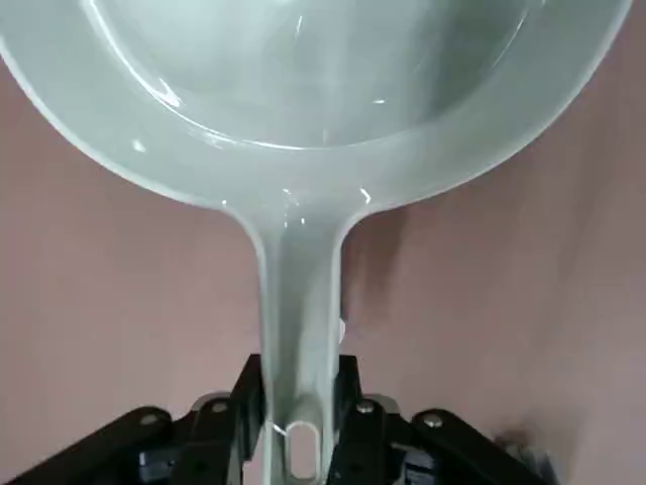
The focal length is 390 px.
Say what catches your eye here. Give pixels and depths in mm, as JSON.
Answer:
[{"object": "dustpan", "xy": [303, 111], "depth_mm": 171}]

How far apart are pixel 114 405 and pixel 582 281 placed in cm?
29.3

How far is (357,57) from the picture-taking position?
0.166 meters

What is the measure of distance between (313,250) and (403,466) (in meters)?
0.074

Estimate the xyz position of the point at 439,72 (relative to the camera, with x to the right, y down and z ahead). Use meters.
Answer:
(0.048, -0.074, 0.163)

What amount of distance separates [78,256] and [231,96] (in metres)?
0.131

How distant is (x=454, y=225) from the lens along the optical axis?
19.9cm

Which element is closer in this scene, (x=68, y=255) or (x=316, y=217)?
(x=316, y=217)

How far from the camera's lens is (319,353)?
14.1 cm

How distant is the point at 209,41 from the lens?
16.5cm

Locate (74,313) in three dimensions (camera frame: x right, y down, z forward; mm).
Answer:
(-151, 39, 233)

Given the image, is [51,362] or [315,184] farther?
[51,362]

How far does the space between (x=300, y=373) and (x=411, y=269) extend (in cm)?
9.4

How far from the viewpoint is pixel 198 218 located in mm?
207

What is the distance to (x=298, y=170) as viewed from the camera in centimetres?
16.2

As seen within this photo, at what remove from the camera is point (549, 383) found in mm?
227

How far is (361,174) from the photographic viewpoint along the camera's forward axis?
0.517 ft
